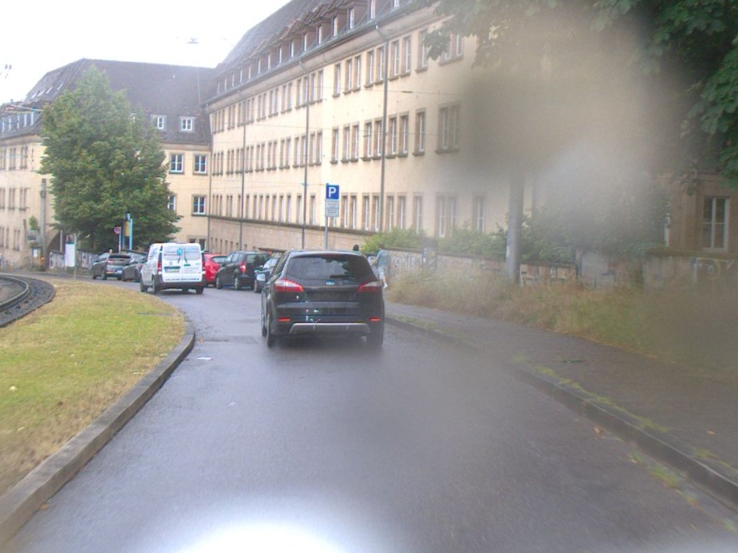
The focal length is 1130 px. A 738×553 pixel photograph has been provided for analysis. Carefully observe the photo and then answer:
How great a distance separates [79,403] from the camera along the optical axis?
9.95 m

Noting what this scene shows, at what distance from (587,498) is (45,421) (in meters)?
4.30

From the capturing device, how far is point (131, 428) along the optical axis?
31.3 ft

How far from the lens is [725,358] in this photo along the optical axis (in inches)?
497

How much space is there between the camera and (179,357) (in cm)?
1464

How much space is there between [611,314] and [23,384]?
948 centimetres

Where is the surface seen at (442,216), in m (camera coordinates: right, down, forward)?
(3.39, -2.64, 51.80)

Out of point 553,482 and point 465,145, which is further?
point 465,145

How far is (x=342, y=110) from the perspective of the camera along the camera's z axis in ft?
221

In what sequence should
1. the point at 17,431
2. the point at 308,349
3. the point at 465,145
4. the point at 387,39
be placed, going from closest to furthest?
the point at 17,431
the point at 308,349
the point at 465,145
the point at 387,39

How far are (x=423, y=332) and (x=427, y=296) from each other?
8.03 metres

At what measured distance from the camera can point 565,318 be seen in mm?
19095

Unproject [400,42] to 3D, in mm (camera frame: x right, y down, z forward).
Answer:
(1610, -11309, 56971)

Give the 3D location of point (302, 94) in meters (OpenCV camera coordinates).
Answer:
(-4.50, -11.77, 76.39)

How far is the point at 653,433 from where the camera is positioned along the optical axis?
8518mm

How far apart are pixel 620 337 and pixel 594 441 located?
24.3ft

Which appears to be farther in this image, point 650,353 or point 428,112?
point 428,112

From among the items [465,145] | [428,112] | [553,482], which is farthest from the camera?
[428,112]

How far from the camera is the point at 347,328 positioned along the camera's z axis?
16.4m

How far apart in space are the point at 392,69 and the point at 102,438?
5134cm

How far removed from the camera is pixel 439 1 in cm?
1659

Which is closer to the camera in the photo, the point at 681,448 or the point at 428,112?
the point at 681,448

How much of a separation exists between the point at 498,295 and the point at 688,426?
15.0m
